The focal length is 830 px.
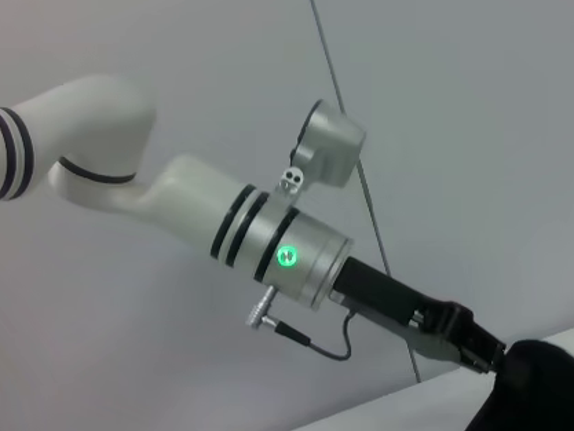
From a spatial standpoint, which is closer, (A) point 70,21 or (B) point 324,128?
(B) point 324,128

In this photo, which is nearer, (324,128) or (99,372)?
(324,128)

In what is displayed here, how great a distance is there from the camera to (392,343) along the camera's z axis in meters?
0.806

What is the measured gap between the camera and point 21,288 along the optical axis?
0.740 m

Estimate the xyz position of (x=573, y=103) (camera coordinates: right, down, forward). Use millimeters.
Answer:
(283, -110, 812)

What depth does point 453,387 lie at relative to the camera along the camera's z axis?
0.769 meters

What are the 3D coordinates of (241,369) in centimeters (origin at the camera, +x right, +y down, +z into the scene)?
(-4.2, 14.3, 78.3)

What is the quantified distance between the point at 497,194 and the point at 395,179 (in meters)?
0.106

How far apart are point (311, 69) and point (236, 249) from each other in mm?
257

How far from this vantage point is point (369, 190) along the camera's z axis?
78.5cm

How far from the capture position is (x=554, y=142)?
2.667 ft

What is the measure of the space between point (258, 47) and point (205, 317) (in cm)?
25.0

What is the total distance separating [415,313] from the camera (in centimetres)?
56.4

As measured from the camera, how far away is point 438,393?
0.769 metres

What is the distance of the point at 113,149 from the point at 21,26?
0.224 m

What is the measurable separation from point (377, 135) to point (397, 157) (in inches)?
1.12

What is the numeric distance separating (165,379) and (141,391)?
0.95 inches

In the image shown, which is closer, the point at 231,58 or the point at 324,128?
the point at 324,128

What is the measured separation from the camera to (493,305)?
0.822 meters

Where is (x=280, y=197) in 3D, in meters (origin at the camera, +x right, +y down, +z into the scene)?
(-0.005, -0.012, 0.579)

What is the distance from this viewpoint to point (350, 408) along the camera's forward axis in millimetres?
801
